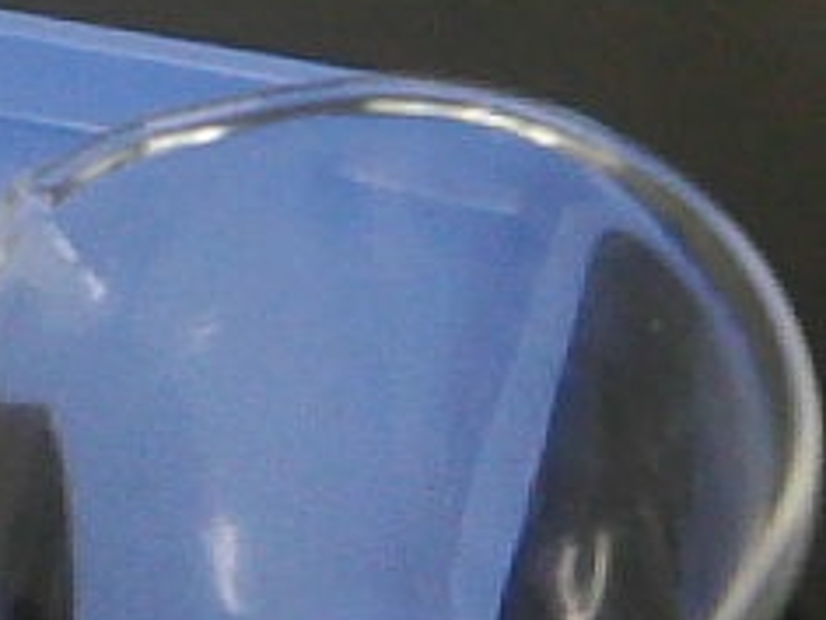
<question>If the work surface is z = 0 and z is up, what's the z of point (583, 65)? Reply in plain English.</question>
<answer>Its height is 0.0 cm.</answer>
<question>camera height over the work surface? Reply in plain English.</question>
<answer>It's 33.2 cm up.</answer>
